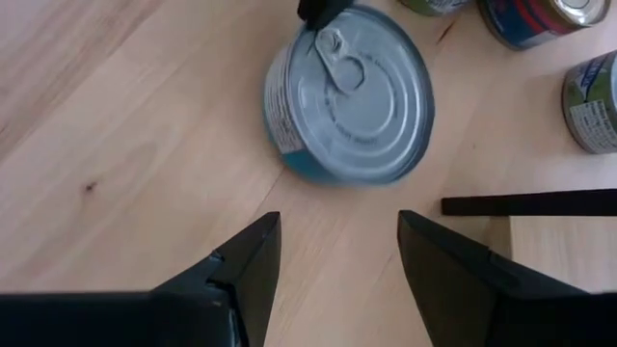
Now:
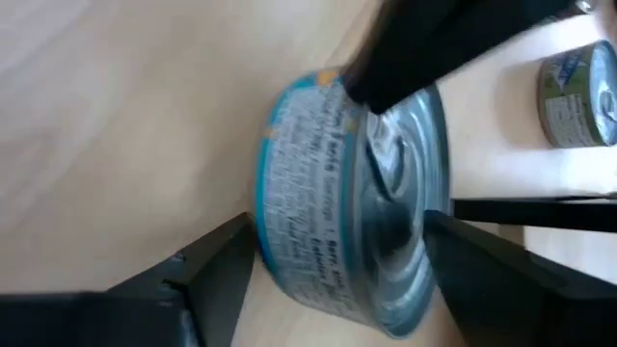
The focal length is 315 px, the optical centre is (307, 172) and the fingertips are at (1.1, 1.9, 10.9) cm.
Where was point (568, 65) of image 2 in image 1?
[590, 72]
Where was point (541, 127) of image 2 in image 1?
[570, 134]
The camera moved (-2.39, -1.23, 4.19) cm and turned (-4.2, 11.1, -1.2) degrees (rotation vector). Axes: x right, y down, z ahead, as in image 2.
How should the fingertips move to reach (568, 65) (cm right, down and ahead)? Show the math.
Same point in image 1: (590, 72)
Lens distortion: small
Corrected for the turn = (590, 72) rotated by (4.2, -11.1, 1.2) degrees = (502, 66)
Disparity in x = 502 - 568 = -66 px
Pixels from centre = 502 - 307 = 195 px
Depth = (focal length * move right - pixels from centre * move ahead) / disparity = (315 * (-2.39) - 195 * 4.19) / (-66) = (-752.85 - 817.05) / (-66) = -1569.9 / (-66) = 23.8 cm
Right of the camera ~ 19.9 cm
Down from the camera ~ -8.2 cm
Offset = (right, down, depth) - fingertips = (19.9, -8.2, 23.8) - (1.1, 1.9, 10.9) = (18.8, -10.1, 12.9) cm
Would the fingertips close on that exact spot? no
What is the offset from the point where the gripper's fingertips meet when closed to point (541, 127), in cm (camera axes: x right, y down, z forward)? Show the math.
Same point in image 1: (570, 134)
Lens distortion: small
Corrected for the turn = (570, 134) rotated by (4.2, -11.1, 1.2) degrees = (483, 121)
Disparity in x = 483 - 541 = -58 px
Pixels from centre = 483 - 307 = 176 px
Depth = (focal length * move right - pixels from centre * move ahead) / disparity = (315 * (-2.39) - 176 * 4.19) / (-58) = (-752.85 - 737.44) / (-58) = -1490.29 / (-58) = 25.7 cm
Right of the camera ~ 19.3 cm
Down from the camera ~ -3.7 cm
Offset = (right, down, depth) - fingertips = (19.3, -3.7, 25.7) - (1.1, 1.9, 10.9) = (18.2, -5.6, 14.8) cm
Would the fingertips close on that exact spot? no
